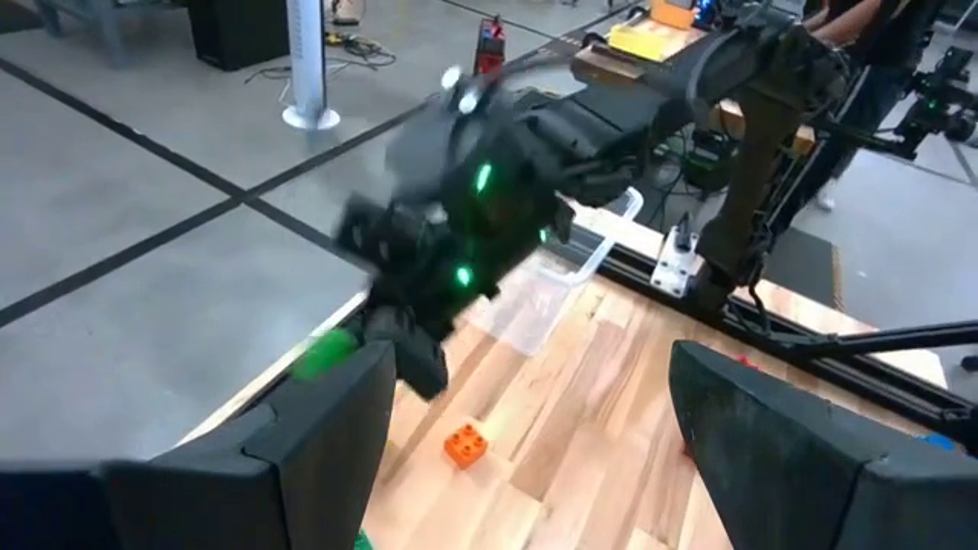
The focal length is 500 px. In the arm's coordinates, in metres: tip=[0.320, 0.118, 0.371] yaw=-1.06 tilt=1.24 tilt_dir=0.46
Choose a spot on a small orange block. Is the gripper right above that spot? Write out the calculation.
Small orange block: pixel (466, 445)
Spot straight below the gripper: below the picture
Error right in the picture: about 0.020 m
Error up in the picture: about 0.205 m
Picture right, in the arm's axes = (cos(yaw), sin(yaw)) = (cos(-1.06), sin(-1.06)) = (0.489, -0.872)
Picture up, in the arm's axes = (-sin(yaw), cos(yaw)) = (0.872, 0.489)
Move = error right * picture right + error up * picture up = 0.020 * (0.489, -0.872) + 0.205 * (0.872, 0.489) = (0.189, 0.083) m
Target = tip + move = (0.320, 0.118) + (0.189, 0.083) = (0.509, 0.201) m
Length of the move = sqrt(0.189^2 + 0.083^2) = 0.206 m
Lined up (within 0.02 m)? 0.206 >= 0.02, so no
